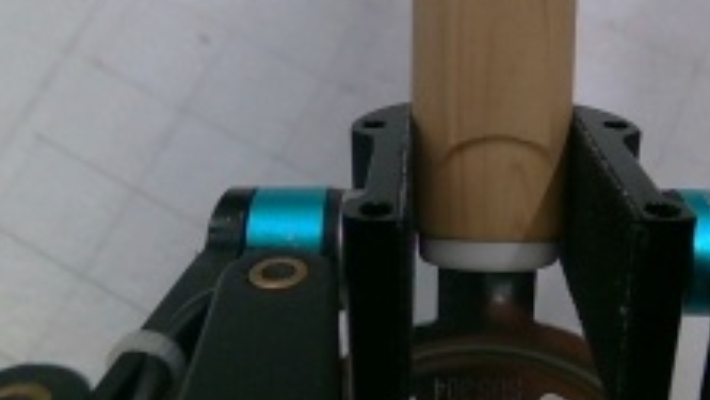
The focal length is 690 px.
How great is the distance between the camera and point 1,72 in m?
0.15

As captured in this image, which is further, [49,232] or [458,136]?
[49,232]

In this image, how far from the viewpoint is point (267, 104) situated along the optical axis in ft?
0.48

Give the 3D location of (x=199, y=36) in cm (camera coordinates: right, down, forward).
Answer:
(-3.3, -3.5, 15.1)

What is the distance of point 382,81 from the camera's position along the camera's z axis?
0.14 metres

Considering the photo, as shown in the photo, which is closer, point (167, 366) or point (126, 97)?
point (167, 366)

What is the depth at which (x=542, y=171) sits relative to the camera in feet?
0.28

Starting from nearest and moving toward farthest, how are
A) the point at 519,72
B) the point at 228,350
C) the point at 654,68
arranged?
the point at 228,350, the point at 519,72, the point at 654,68

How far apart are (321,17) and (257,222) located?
3.10 inches

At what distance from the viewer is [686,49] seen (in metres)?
0.14

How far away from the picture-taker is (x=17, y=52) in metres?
0.15

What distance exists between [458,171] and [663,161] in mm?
70

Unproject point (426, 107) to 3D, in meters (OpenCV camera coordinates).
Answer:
(0.009, -0.012, 0.088)

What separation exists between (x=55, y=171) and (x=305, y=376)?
0.11m

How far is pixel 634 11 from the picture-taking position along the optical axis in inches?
5.61

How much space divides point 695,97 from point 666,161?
0.052 ft

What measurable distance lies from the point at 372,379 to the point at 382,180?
0.02 m

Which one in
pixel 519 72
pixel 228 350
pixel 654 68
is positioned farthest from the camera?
pixel 654 68

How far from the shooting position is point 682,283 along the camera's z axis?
0.232 ft

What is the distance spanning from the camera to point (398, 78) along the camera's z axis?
14.5 cm

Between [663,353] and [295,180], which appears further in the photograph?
[295,180]

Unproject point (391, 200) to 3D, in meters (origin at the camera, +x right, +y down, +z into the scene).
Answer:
(0.004, 0.000, 0.074)
